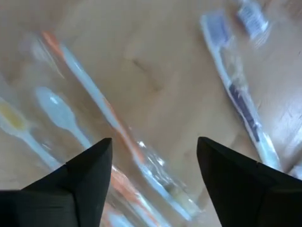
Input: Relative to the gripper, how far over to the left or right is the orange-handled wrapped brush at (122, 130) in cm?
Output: 2.5 cm left or so.
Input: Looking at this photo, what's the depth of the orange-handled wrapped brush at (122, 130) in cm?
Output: Estimated at 16.2 cm.
